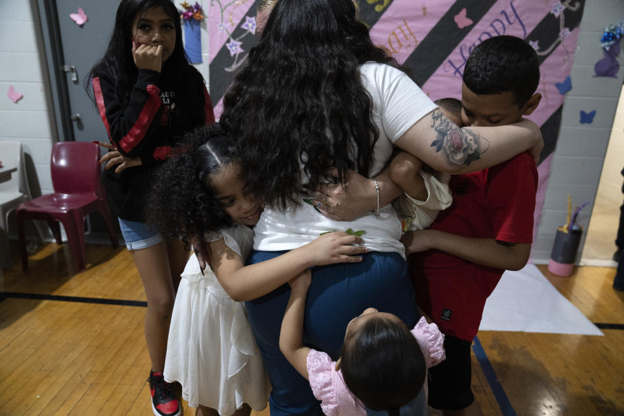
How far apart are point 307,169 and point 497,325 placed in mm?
2167

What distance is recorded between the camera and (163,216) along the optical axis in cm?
112

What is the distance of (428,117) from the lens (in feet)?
2.82

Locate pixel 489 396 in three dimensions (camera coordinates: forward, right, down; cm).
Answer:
(197, 86, 91)

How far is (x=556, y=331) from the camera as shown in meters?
2.49

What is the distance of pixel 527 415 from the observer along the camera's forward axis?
6.16ft

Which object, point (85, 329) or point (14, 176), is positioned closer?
point (85, 329)

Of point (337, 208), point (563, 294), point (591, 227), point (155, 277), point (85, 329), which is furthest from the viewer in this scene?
point (591, 227)

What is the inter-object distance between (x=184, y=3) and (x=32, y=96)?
1.41 metres

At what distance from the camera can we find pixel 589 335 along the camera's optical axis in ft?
8.12

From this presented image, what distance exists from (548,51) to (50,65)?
12.4ft

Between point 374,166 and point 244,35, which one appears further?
point 244,35

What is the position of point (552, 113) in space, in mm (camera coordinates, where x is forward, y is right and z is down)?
(3104, 1830, -721)

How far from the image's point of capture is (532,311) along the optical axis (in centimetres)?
270

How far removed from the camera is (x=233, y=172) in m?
1.04

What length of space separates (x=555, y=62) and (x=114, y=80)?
2.99 metres

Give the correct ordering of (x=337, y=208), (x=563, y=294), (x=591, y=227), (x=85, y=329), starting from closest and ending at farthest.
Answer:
(x=337, y=208)
(x=85, y=329)
(x=563, y=294)
(x=591, y=227)

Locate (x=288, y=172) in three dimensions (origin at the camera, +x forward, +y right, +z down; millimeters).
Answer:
(913, -53, -79)

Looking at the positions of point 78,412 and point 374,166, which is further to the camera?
point 78,412

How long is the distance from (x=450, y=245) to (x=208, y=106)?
1204 mm

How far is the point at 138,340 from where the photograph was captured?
2285mm

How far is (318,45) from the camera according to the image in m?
0.89

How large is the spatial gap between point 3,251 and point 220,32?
2.28 metres
